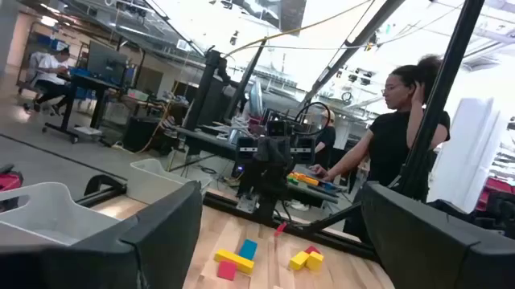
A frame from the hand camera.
What up/down adjustment of the end effector, in its own frame, centers it on the yellow block near (x=224, y=255)?
A. down 310 mm B. up 310 mm
A

Camera view: the yellow block near (x=224, y=255) left or right of the gripper?
A. right B. left
B

Find the distance between the yellow block near (x=224, y=255) and the camera.
A. 497 mm B. 246 mm C. 60 mm D. 122 mm
A

